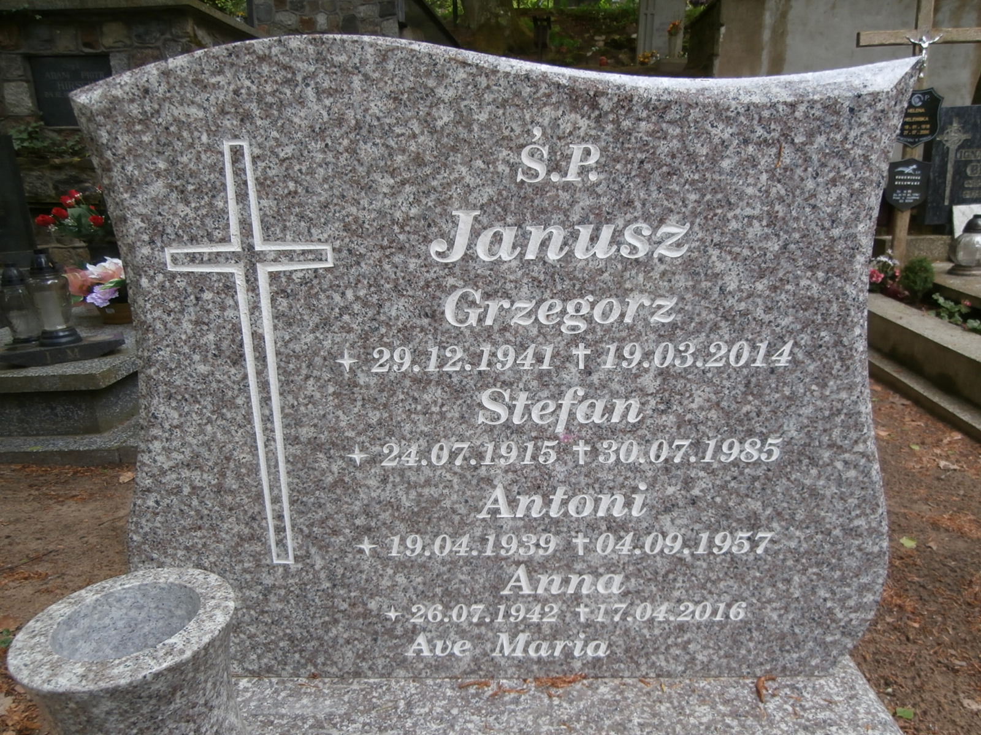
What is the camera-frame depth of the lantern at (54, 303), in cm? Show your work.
Opposite edges: (43, 249), (61, 345)
Actual span across the line of sight ≈ 30.9 cm
Apparent span = sqrt((61 - 43)^2 + (345 - 249)^2) = 98 px
Focal length ≈ 680 px
Depth = focal length * actual span / apparent span = 680 * 30.9 / 98 = 214.4 cm
